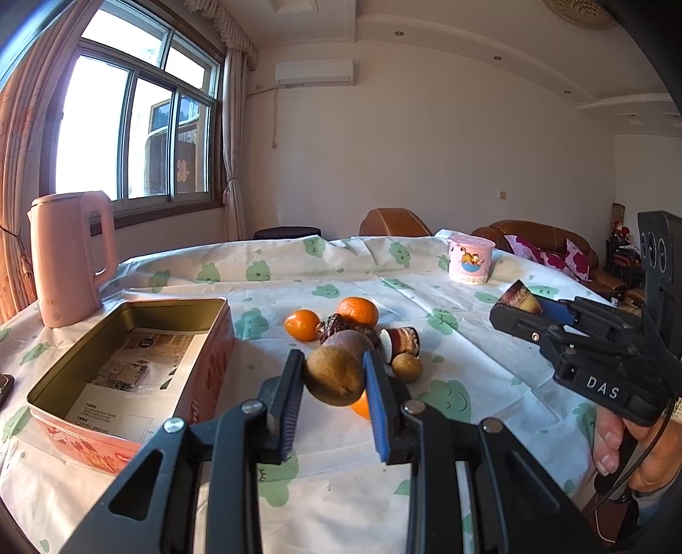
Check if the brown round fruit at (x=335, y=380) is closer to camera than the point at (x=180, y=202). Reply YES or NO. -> YES
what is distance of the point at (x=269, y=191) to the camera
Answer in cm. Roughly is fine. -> Close to 249 centimeters.
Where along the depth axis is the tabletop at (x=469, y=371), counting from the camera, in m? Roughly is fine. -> Looks like 0.22 meters.
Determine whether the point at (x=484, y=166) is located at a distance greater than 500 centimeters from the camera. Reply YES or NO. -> NO
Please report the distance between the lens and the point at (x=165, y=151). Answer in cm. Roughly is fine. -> It's 140 centimeters away.
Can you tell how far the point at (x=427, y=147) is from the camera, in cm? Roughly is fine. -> Looks like 226 centimeters.
